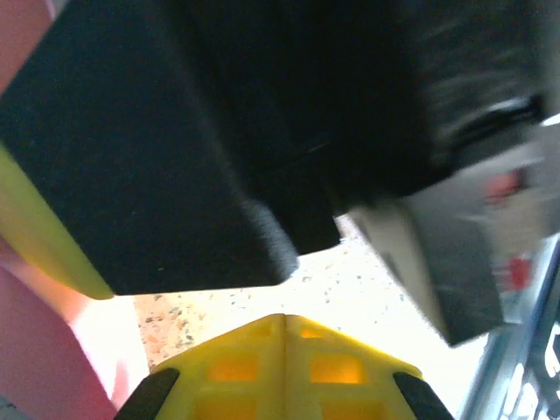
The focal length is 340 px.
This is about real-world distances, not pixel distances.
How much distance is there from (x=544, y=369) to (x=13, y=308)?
34.7cm

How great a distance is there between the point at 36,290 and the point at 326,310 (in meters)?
0.104

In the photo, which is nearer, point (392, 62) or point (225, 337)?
point (392, 62)

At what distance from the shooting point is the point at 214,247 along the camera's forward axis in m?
0.061

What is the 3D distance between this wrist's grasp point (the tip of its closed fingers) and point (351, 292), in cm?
7.0

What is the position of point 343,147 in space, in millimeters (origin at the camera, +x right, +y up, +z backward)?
(11, 11, -60)

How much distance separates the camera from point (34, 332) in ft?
0.283

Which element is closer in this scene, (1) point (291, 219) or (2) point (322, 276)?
(1) point (291, 219)

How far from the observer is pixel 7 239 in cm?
7.8

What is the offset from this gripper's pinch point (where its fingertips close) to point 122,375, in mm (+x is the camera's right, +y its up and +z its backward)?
(-46, -13, -3)

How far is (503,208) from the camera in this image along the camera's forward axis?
0.038 meters

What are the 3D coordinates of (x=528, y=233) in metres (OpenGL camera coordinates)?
(0.030, -0.003, -0.041)

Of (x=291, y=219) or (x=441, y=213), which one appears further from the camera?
(x=291, y=219)

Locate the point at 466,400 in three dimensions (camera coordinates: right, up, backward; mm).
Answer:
(112, -114, -201)

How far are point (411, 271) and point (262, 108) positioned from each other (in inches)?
1.38

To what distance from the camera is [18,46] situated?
0.093m

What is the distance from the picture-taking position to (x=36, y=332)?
8.6cm

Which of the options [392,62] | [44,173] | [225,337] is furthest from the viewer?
[225,337]

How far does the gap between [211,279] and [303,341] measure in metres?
0.026

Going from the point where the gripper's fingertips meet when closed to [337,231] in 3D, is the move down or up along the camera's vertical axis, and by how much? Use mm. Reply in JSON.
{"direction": "up", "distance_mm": 30}

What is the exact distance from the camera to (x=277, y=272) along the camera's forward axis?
0.210ft

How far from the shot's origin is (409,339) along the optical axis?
0.578 feet

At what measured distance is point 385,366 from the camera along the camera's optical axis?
0.211ft

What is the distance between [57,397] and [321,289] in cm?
9.6

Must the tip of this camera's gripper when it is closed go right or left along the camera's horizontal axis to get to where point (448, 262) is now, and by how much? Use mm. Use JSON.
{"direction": "right", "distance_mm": 18}

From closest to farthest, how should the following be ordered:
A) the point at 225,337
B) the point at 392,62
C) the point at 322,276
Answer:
the point at 392,62
the point at 225,337
the point at 322,276
